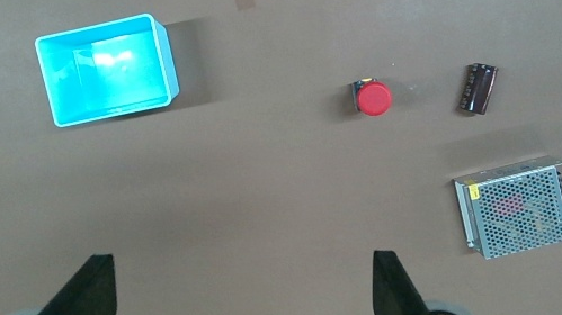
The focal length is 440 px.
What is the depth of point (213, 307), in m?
0.60
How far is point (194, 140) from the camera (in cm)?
58.1
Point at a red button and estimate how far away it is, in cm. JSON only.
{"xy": [374, 98], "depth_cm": 49.2}
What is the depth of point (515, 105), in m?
0.56
